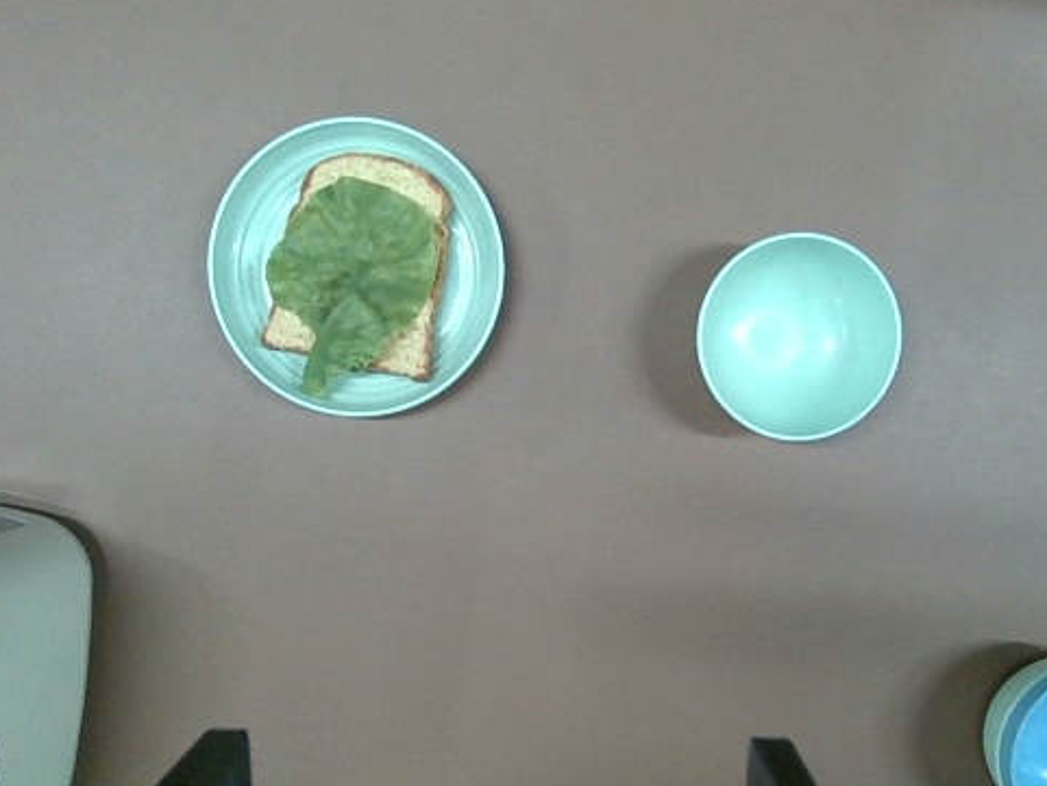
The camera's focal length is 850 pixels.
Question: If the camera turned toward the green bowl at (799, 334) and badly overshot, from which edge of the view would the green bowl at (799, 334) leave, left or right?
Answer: Left.

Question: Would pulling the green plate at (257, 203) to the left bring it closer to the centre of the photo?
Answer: No.

